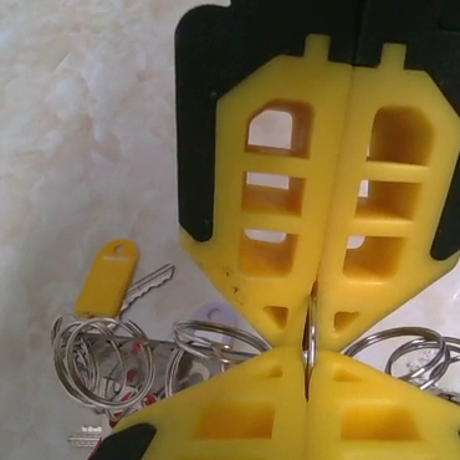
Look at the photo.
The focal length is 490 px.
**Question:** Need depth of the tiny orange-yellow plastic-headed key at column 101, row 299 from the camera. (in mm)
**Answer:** 237 mm

